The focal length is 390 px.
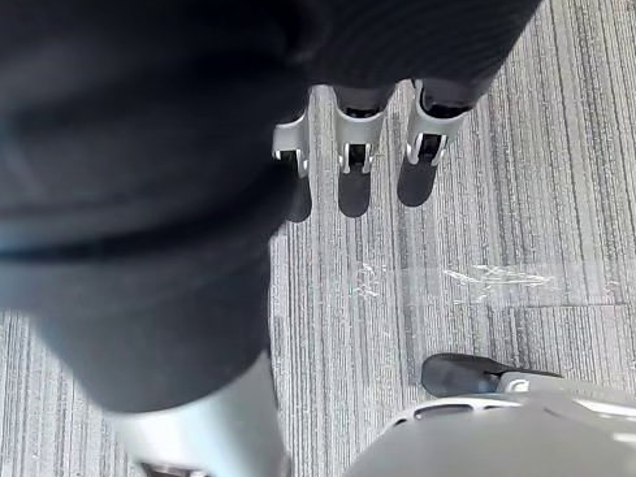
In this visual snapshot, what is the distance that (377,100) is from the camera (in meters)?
0.141

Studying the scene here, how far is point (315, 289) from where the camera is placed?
2.039ft

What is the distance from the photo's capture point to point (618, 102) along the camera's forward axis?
21.33 inches

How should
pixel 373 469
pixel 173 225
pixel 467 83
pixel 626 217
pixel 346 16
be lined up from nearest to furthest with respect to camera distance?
pixel 173 225 < pixel 346 16 < pixel 467 83 < pixel 373 469 < pixel 626 217

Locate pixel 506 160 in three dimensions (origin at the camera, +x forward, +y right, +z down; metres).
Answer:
(0.569, 0.264, -0.108)

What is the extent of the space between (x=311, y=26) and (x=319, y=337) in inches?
22.73

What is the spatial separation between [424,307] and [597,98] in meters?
0.362

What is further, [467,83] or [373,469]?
[373,469]

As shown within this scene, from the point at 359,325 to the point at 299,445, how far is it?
211 millimetres

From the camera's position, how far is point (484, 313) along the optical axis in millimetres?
544

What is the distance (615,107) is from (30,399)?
1072mm

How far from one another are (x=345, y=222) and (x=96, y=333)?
57.9 centimetres

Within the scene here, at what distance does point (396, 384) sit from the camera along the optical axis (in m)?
0.559

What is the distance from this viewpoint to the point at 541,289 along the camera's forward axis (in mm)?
532

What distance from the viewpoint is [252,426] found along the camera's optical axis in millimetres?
67

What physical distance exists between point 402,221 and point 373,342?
0.610 ft

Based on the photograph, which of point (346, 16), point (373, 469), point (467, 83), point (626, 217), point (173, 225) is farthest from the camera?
point (626, 217)

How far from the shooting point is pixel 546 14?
58.8cm

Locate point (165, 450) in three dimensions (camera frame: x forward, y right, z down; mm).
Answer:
(61, -25, 34)

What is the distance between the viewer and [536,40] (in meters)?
0.586

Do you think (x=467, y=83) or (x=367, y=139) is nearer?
(x=467, y=83)

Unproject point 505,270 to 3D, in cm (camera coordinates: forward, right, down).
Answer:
(54.6, 25.8, 4.6)

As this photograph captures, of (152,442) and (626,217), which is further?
(626,217)
